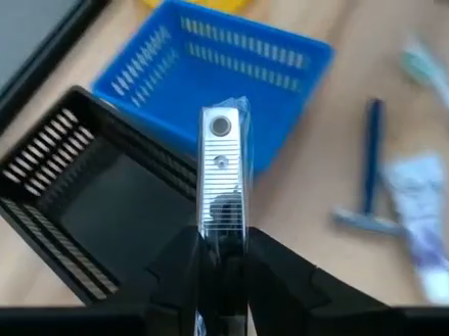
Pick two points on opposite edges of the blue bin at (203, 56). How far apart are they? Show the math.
Physical size ≈ 15.2 cm
Edges: (116, 57), (301, 112)
Size in the image = √((301 - 116)² + (112 - 57)²) = 193 px
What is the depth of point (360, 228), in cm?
23.7
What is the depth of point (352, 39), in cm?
30.2
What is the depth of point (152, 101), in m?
0.310
